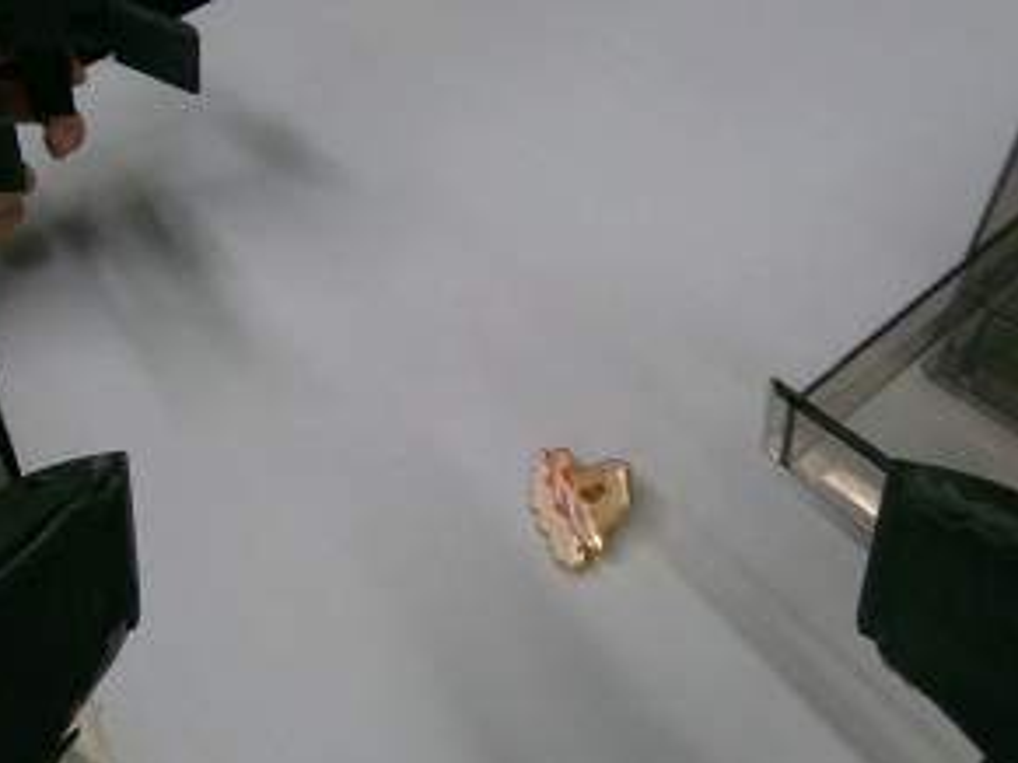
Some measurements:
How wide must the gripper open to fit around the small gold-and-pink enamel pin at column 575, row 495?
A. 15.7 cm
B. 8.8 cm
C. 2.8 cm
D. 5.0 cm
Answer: C.
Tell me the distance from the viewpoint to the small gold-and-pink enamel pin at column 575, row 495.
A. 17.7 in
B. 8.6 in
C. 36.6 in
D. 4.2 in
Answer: B.
